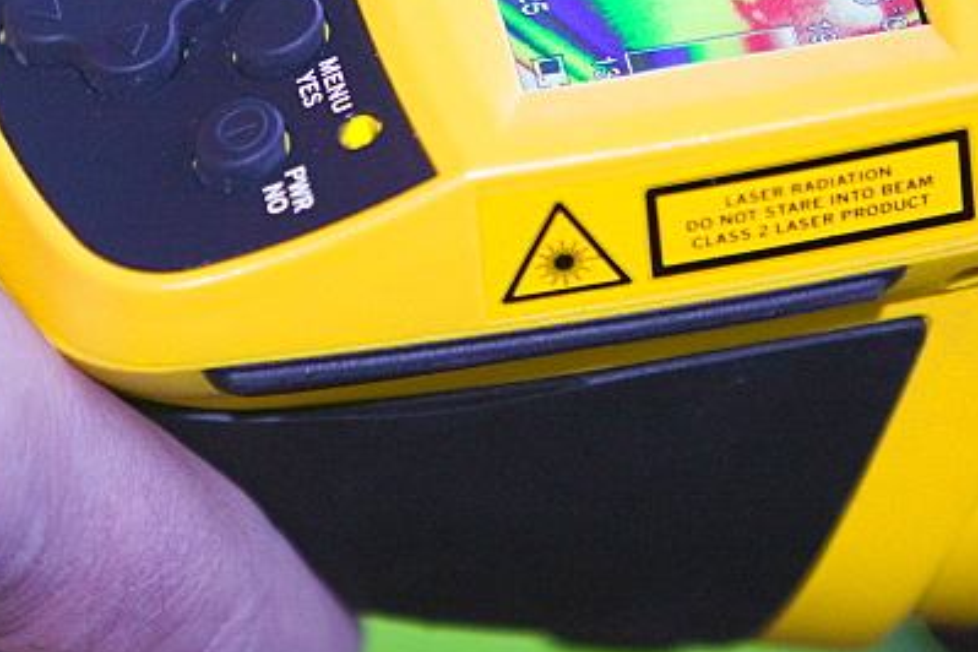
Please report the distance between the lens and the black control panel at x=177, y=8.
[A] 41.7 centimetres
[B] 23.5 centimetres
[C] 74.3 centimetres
A
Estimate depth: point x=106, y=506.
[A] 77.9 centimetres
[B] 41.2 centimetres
B
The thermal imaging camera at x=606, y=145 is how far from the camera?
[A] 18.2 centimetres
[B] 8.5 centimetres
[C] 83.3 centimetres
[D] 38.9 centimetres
D
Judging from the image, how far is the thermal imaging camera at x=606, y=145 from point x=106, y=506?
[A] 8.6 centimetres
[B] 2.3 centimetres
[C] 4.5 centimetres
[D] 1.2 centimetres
A
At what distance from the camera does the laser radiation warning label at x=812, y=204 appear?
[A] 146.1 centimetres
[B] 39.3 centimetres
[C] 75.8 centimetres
B
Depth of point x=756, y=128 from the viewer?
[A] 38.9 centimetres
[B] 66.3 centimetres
A
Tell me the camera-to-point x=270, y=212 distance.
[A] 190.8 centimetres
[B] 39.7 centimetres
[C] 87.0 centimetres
B
